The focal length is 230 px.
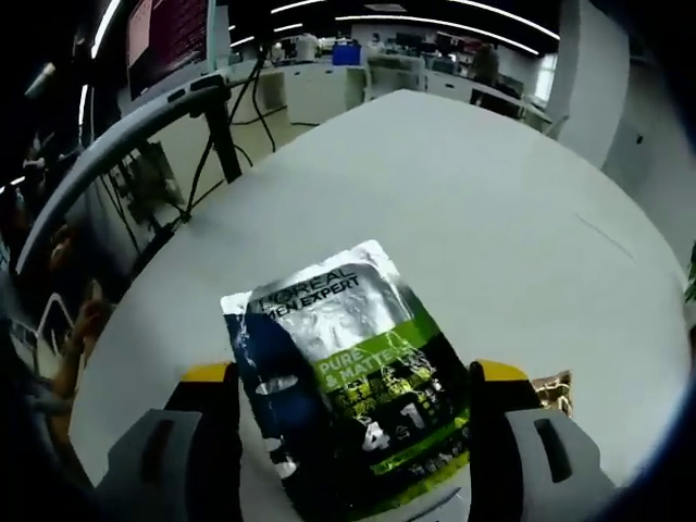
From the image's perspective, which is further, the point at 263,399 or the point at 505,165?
the point at 505,165

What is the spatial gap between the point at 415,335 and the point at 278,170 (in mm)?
233

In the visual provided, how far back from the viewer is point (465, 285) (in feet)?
0.50

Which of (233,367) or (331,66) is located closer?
(233,367)

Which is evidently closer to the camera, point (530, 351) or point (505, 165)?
point (530, 351)

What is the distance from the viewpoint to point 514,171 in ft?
0.91

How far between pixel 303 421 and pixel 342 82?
7.795ft

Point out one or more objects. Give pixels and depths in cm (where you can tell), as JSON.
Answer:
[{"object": "white round table", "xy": [457, 185], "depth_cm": 23.3}, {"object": "small gold sachet", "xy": [550, 389]}]

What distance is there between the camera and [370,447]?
0.09m

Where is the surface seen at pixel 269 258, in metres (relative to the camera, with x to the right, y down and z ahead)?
(-0.064, -0.002, 0.167)

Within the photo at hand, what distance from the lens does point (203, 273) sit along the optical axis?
6.22 inches

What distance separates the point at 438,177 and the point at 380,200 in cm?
8.9

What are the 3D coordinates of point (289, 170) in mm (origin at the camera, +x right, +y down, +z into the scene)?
(-75, -107, 250)

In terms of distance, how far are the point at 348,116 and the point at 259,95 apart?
2.87m

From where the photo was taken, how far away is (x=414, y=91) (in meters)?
0.65

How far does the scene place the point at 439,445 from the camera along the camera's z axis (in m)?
0.09

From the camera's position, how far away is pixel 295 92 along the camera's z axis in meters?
1.98

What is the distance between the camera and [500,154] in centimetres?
31.1
